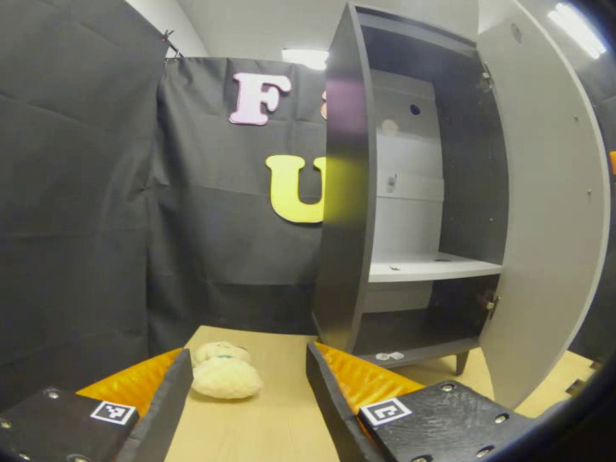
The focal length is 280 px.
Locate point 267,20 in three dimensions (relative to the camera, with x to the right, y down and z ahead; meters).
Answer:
(-0.246, -2.399, 1.972)

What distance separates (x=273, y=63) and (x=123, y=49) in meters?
0.802

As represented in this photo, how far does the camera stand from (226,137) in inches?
43.38

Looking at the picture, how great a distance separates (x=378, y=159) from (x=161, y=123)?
0.916m

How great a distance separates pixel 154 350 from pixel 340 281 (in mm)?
992

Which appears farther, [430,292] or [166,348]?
[166,348]

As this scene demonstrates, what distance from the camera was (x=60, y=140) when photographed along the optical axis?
1.618 feet

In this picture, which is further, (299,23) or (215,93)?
(299,23)

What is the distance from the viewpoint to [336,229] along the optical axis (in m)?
0.641

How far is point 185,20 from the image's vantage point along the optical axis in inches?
66.04

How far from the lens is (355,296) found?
1.537ft

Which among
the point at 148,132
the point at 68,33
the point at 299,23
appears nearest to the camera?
the point at 68,33

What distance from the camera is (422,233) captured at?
797 mm

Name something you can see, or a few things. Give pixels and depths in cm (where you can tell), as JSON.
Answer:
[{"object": "cream plush toy", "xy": [226, 373], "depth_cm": 47.0}, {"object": "white shelf", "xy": [431, 268], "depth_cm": 54.9}, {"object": "counter", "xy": [252, 442]}]

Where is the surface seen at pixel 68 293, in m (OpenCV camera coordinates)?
(-0.689, 0.242, 0.561)

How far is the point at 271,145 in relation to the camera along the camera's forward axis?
116.7 cm

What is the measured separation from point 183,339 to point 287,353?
0.586 m

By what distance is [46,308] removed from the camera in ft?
1.534
